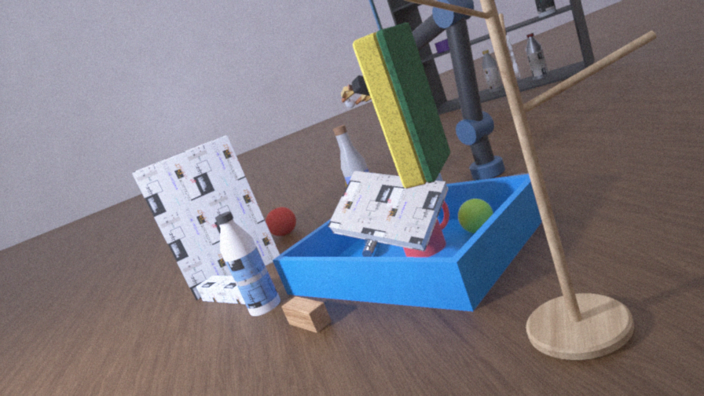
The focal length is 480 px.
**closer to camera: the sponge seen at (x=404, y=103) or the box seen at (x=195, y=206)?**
the sponge

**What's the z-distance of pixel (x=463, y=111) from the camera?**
approximately 1.105 metres

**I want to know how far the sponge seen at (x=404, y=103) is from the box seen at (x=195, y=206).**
approximately 0.817 metres

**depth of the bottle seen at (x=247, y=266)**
approximately 0.858 metres

